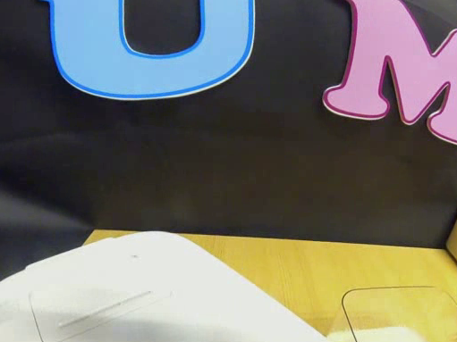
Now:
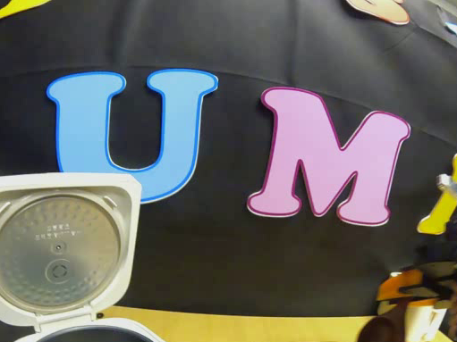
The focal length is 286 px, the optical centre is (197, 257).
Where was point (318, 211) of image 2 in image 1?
[408, 118]
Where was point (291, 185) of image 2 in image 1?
[378, 83]
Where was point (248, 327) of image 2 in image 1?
[311, 258]
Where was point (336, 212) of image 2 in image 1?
[427, 124]
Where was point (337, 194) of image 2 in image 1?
[429, 102]
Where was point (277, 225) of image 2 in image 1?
[356, 130]
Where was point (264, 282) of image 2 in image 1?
[335, 204]
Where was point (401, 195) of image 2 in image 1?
out of view
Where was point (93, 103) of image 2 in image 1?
out of view
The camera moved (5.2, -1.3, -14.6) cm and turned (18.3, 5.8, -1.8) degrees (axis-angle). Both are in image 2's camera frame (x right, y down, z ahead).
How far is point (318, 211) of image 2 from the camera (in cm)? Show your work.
Same point in image 1: (408, 118)
Lens distortion: too large to triangulate
Estimated depth ≈ 57.5 cm
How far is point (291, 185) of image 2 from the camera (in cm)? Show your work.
Same point in image 1: (378, 83)
Lens distortion: too large to triangulate
Estimated depth ≈ 54.5 cm
